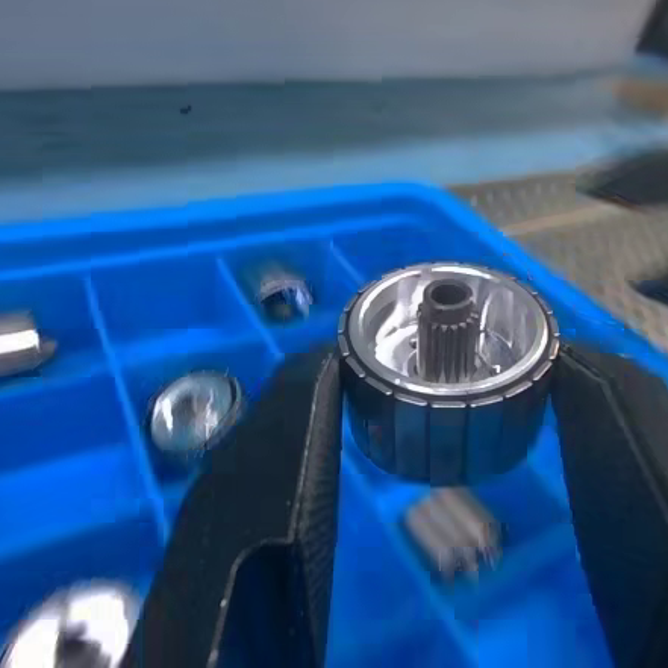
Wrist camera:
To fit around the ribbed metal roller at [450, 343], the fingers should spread 3.3 centimeters.
